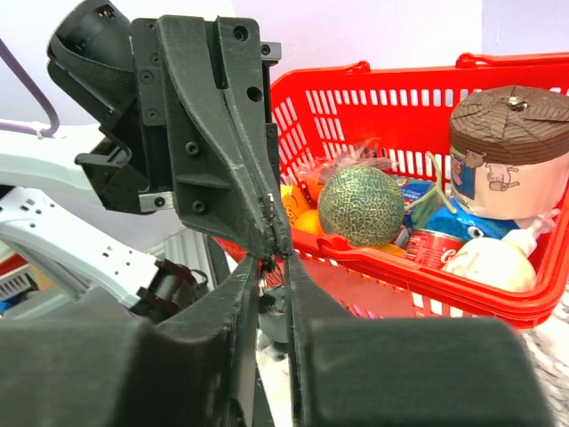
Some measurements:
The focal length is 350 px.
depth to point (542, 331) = 40 centimetres
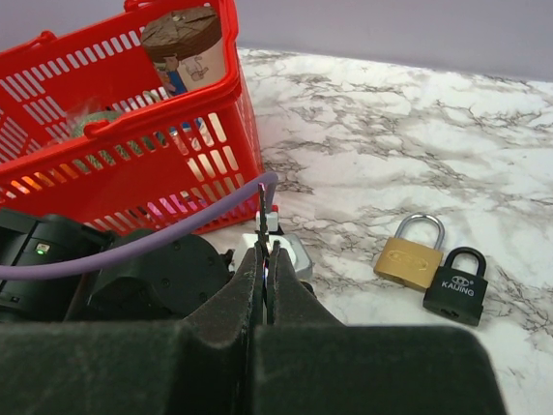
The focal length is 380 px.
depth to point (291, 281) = 11 centimetres
